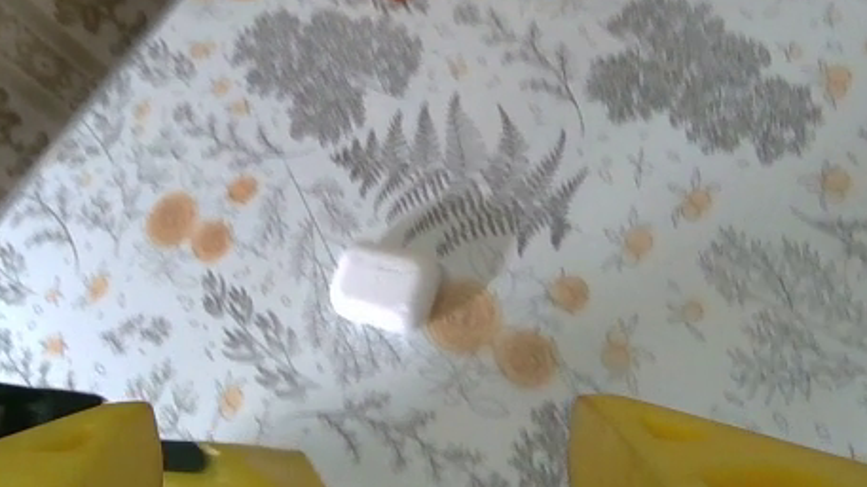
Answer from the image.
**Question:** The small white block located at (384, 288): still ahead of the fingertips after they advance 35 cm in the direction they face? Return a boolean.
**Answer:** False

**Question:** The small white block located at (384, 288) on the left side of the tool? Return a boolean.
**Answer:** False

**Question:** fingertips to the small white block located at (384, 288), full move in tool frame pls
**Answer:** Right by 1.6 cm, then down by 16.1 cm, then forward by 25.8 cm

